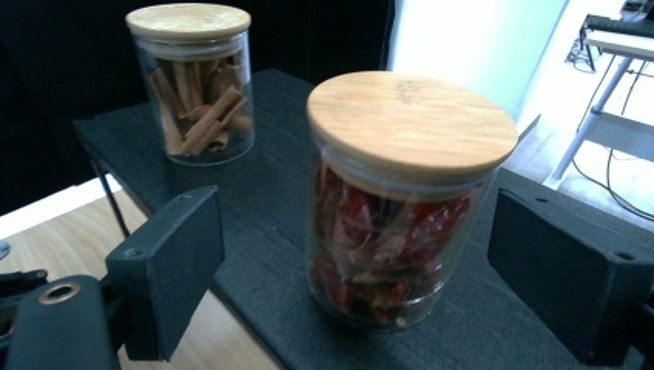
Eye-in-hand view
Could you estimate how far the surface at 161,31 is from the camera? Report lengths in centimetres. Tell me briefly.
The surface at 161,31 is at a depth of 17.0 cm.
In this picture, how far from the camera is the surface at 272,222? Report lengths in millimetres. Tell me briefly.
Relative to the camera, the surface at 272,222 sits at a depth of 183 mm.
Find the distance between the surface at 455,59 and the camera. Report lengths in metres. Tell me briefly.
From the viewpoint of this photo, the surface at 455,59 is 1.587 m away.
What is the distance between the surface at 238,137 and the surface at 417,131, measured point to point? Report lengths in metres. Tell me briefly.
As the crow flies, the surface at 238,137 to the surface at 417,131 is 0.152 m.
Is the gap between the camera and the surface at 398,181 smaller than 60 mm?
Nope
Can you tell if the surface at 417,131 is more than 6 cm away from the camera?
Yep
